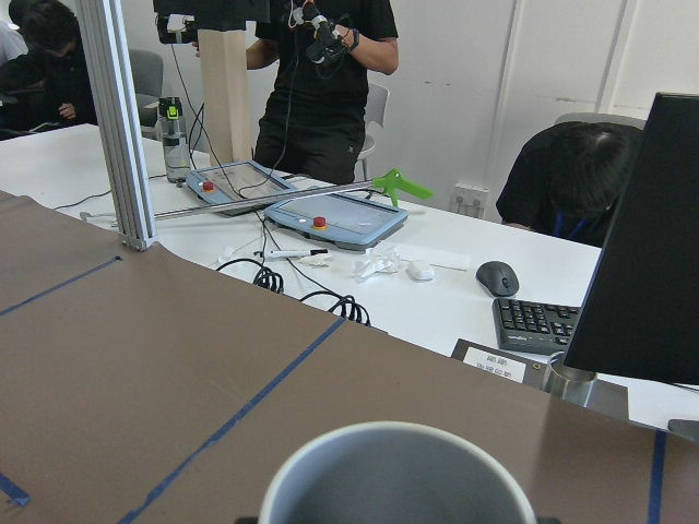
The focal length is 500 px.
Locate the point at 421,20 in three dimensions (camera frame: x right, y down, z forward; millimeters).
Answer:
(322, -1103, 2317)

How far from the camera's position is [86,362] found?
0.616 m

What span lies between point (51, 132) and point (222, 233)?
3.663 feet

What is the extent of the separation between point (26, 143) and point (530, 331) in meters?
1.736

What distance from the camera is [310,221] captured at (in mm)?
1171

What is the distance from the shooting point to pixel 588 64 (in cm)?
212.6

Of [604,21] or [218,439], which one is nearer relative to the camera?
[218,439]

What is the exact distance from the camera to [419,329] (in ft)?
2.870

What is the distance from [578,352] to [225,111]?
1215 millimetres

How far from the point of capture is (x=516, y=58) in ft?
7.295

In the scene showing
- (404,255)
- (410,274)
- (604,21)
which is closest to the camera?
(410,274)

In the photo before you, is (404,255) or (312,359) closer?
(312,359)

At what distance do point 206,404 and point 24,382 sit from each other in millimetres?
219

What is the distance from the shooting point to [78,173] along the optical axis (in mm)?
1491

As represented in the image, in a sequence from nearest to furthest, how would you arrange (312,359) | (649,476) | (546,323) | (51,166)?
(649,476), (312,359), (546,323), (51,166)

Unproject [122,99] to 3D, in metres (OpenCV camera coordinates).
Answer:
(-0.330, -0.232, 0.731)

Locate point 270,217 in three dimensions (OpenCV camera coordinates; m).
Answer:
(-0.195, -0.103, 1.222)

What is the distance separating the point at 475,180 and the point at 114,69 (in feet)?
6.752

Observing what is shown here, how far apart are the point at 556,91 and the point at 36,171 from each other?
2.027 m

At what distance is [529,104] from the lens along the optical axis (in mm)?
2278

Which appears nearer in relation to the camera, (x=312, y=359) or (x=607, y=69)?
(x=312, y=359)

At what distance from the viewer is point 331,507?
16.7 cm

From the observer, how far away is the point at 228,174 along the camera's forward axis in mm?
1423
